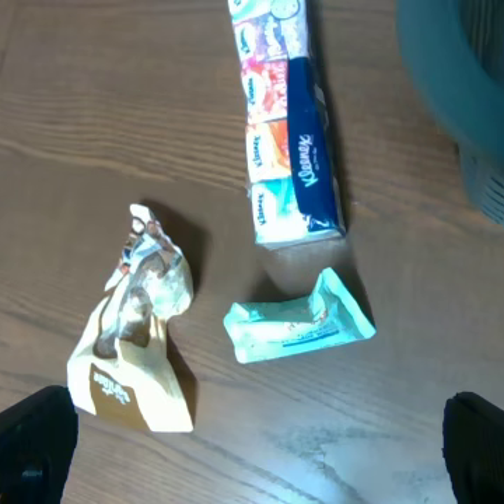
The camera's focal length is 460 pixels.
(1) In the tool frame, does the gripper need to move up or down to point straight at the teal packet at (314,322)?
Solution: The gripper should go down.
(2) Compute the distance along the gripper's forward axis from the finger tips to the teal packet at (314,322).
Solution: 9.4 in.
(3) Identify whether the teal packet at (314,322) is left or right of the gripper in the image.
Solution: Going by the photo, right.
